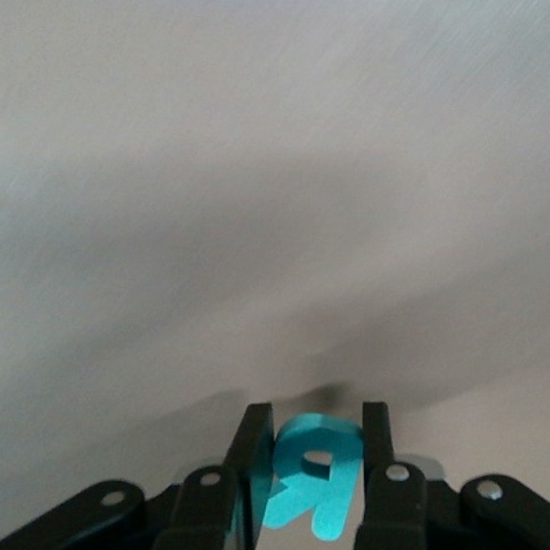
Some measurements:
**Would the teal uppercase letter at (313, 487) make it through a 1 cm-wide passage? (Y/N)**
N.

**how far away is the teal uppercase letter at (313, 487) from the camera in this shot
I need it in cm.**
14.3

